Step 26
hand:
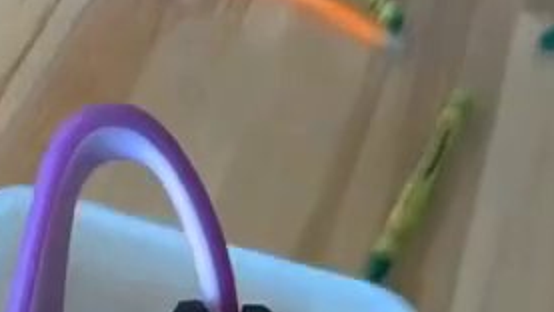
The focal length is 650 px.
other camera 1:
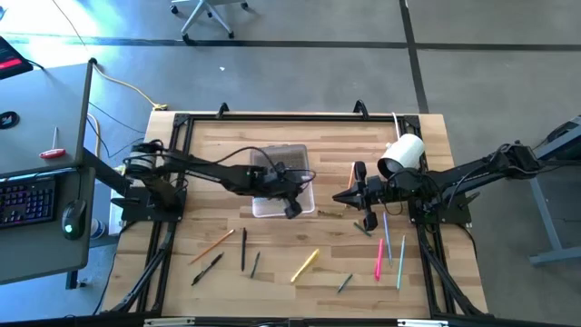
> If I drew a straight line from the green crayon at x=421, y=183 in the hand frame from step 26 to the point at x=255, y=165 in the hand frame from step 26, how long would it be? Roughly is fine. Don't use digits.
Six centimetres.
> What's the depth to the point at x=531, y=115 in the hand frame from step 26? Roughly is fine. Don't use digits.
Twenty-eight centimetres.
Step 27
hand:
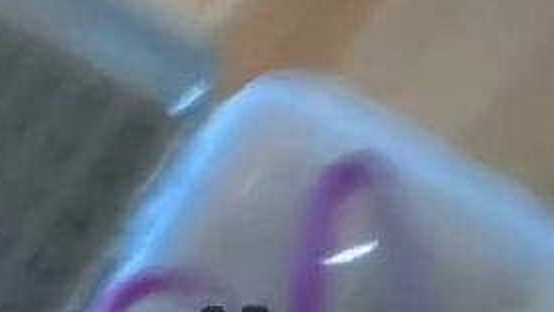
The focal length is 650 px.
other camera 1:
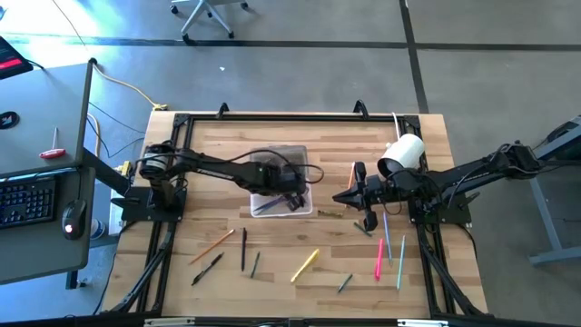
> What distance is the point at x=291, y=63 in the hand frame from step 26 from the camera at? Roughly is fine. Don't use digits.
Twenty-seven centimetres.
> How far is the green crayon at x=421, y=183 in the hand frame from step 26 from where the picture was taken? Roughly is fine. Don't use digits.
Twenty-five centimetres.
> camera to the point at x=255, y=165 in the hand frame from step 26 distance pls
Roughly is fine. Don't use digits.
Twenty-four centimetres.
